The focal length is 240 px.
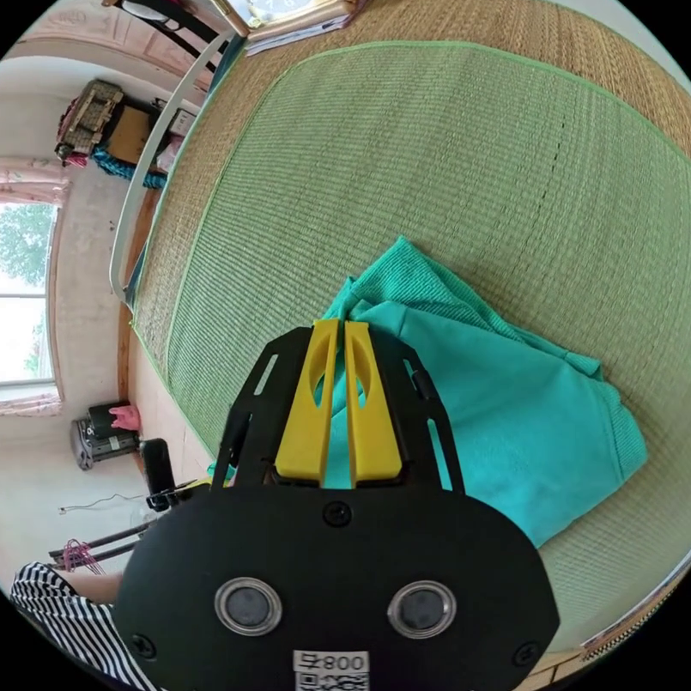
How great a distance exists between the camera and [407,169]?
0.18m

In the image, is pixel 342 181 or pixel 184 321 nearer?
pixel 342 181

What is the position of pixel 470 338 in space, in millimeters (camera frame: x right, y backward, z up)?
(87, -154, 4)

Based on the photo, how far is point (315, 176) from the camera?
0.22 meters

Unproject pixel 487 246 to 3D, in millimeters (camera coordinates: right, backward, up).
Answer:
(111, -158, 74)

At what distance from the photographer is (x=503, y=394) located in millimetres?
155

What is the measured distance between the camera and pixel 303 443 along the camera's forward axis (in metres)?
0.07

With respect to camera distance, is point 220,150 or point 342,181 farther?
point 220,150

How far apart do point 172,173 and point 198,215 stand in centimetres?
24.5

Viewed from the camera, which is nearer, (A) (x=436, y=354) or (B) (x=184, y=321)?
(A) (x=436, y=354)

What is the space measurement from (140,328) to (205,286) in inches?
13.83

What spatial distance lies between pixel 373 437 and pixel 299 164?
29.6cm

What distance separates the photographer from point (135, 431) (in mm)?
2352

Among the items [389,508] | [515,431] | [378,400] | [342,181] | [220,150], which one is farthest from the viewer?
[220,150]

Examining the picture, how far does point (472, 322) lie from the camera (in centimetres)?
15.8

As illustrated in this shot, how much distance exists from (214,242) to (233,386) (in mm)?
219

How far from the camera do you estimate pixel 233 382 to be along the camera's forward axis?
1.008 ft

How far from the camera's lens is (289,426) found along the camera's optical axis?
71 millimetres

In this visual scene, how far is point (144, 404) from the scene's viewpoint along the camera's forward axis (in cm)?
203.9

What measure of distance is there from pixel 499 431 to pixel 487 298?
10.3 centimetres

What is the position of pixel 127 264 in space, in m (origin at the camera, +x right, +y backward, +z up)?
(-2.324, -1.820, 0.817)

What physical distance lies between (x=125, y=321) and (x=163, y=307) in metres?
2.60

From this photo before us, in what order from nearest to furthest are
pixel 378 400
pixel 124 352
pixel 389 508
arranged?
pixel 389 508 < pixel 378 400 < pixel 124 352
